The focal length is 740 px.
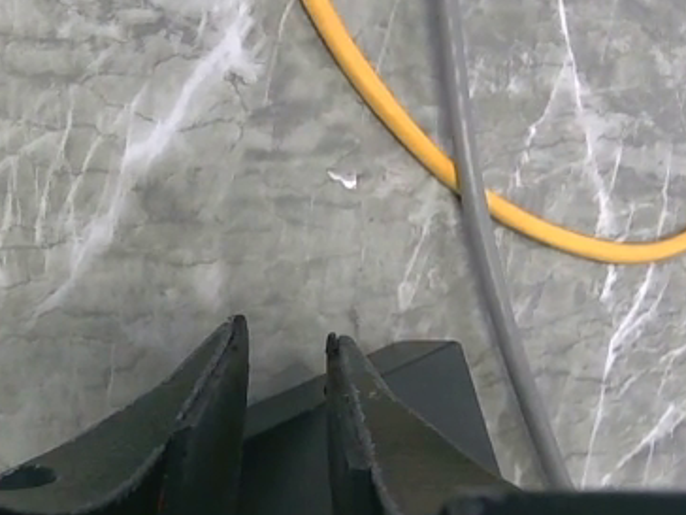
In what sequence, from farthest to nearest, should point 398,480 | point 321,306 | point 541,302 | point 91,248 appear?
point 541,302 → point 321,306 → point 91,248 → point 398,480

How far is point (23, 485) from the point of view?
7.1cm

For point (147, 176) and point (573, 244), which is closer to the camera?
point (147, 176)

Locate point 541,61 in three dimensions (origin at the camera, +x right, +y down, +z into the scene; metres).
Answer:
(0.060, -0.060, 0.227)

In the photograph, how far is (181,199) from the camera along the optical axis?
16.8 cm

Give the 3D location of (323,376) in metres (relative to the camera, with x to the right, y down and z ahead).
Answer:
(-0.005, 0.029, 0.179)

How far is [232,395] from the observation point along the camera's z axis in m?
0.13

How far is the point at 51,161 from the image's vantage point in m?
0.15

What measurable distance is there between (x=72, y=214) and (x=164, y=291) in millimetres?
26

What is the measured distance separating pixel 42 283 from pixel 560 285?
0.15 meters

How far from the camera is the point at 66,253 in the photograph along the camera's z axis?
0.15 m

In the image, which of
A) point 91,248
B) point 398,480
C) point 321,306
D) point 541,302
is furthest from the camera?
point 541,302

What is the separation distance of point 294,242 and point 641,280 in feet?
0.40

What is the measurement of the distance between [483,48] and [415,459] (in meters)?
0.16

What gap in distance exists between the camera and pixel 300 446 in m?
0.16

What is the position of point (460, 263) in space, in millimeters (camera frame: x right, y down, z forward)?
(32, 2, 205)

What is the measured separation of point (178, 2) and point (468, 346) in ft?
0.38

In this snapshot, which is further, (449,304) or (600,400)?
(600,400)

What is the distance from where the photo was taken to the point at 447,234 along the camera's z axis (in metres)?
0.20

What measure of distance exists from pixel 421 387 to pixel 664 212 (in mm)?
132

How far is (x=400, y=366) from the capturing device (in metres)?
0.16

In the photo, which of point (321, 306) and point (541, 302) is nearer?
point (321, 306)

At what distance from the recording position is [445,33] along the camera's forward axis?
0.680ft
